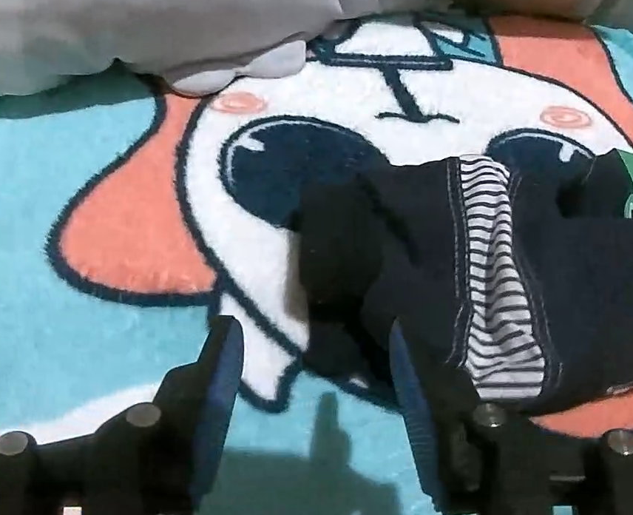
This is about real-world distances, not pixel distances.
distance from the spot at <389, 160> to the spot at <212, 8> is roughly 143 mm
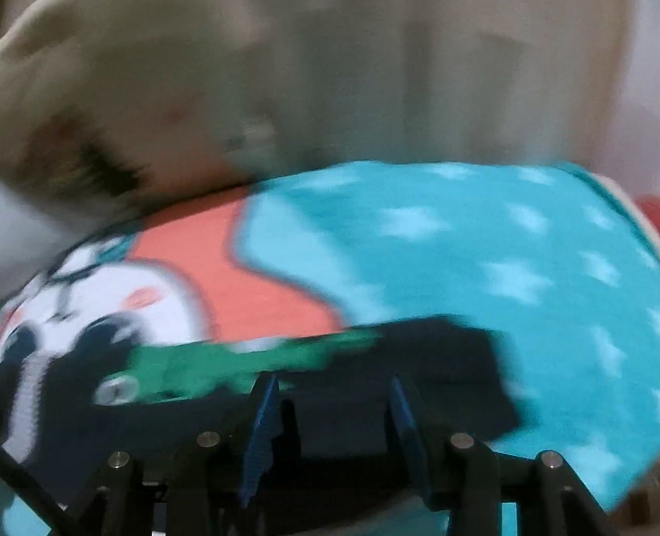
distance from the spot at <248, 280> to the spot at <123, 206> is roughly 185 mm
